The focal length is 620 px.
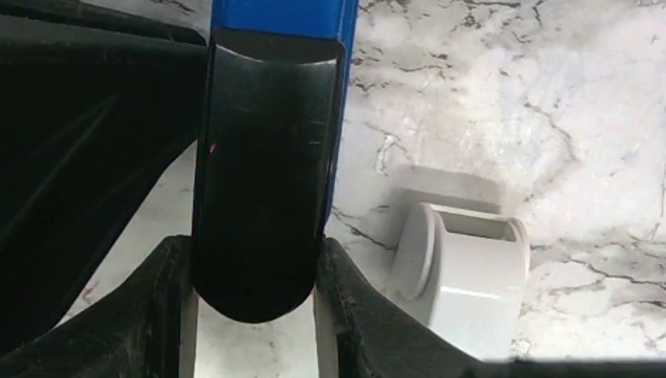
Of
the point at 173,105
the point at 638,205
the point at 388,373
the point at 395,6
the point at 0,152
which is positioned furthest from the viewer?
the point at 638,205

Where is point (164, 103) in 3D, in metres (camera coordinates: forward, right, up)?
(0.126, -0.036, 0.018)

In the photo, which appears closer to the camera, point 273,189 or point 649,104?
point 273,189

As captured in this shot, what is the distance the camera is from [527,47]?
15.9 cm

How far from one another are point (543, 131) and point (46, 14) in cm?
12.6

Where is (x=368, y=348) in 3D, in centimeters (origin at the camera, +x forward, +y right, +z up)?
(8.2, 0.4, -2.1)

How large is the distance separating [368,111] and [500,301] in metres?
0.058

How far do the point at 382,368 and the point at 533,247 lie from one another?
12.3 centimetres

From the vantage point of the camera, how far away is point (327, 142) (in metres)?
0.117

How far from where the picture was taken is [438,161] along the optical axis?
17.1 centimetres

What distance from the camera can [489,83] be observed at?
0.534 ft

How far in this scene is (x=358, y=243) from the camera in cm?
18.1

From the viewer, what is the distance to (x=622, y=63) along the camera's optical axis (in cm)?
16.3

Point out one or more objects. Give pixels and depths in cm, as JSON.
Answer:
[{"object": "small grey-white block", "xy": [460, 276], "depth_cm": 15.2}]

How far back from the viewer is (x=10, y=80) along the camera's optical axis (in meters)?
0.094

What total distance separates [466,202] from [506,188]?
0.011m

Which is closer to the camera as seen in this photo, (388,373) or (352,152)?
(388,373)

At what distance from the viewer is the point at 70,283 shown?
11.7 centimetres
